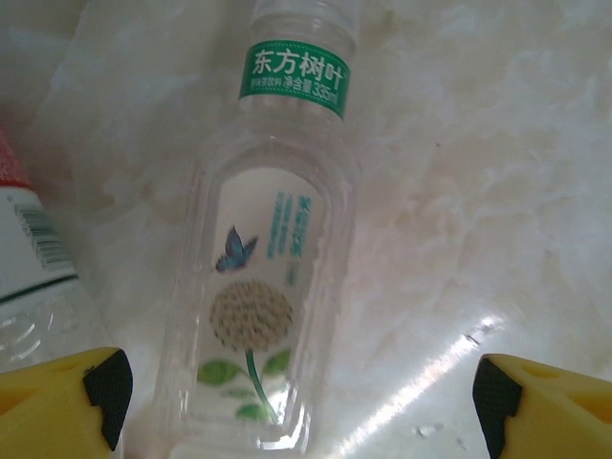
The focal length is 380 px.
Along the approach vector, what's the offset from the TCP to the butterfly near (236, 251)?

approx. 1.1 in

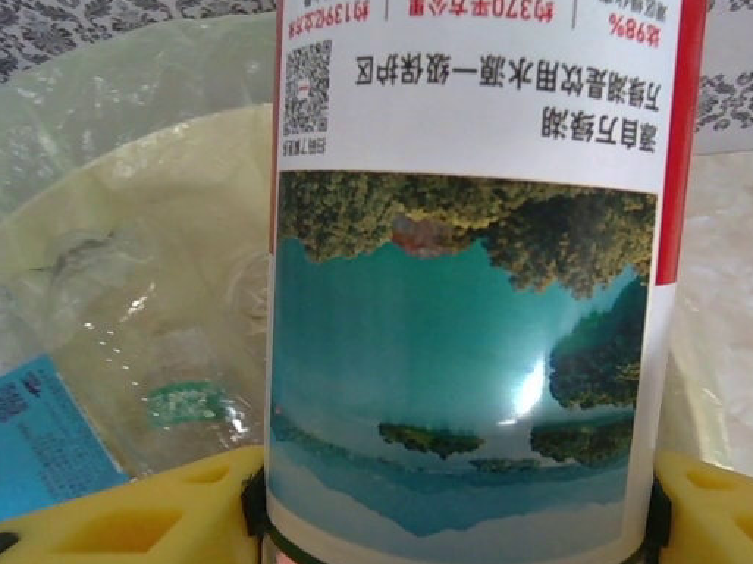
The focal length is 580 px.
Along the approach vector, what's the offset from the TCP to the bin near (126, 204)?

approx. 5.7 in

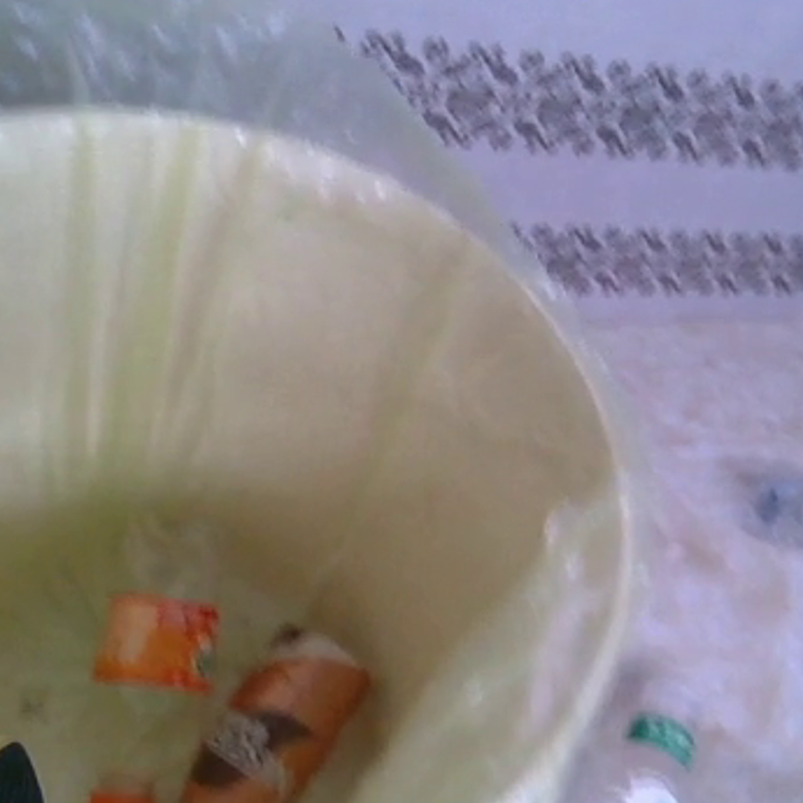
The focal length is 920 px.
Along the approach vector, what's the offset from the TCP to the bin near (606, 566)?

approx. 6.1 in

